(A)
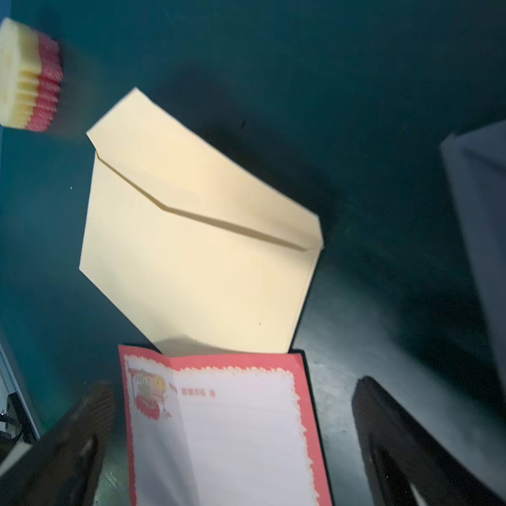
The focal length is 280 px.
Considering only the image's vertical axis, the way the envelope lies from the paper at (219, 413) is up.
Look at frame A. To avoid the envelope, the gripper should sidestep right.
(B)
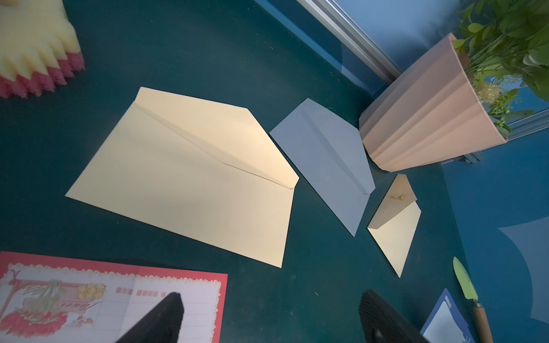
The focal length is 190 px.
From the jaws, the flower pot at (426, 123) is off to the right as seen in the photo.
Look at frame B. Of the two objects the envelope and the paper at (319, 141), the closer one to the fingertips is the paper.
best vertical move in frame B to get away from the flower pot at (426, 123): down
